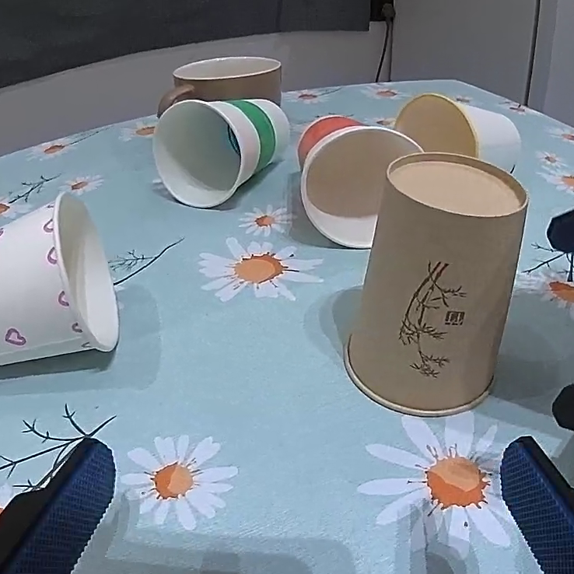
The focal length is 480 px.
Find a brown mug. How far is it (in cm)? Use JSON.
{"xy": [210, 79], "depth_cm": 35.5}
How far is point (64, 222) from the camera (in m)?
0.190
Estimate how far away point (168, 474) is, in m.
0.162
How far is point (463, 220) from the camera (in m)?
0.141
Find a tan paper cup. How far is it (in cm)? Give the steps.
Location: (421, 350)
Opposite edges: (367, 268), (509, 302)
Apparent size = √((509 − 367)² + (302 − 268)²) = 146 px
Real size ≈ 5.4 cm
Depth = focal length × real size ÷ apparent size = 480 × 5.4 ÷ 146 = 17.8 cm
